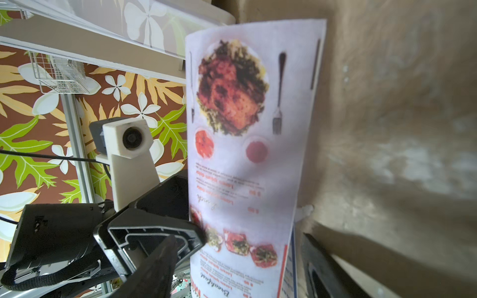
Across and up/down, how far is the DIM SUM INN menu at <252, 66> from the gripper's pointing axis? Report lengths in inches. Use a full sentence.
Aligning the claw with the DIM SUM INN menu at <252, 66> in the tool frame takes 0.2 in right and 3.3 in up.

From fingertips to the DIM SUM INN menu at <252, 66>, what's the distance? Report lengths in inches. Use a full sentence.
The distance from the fingertips to the DIM SUM INN menu at <252, 66> is 3.4 in.

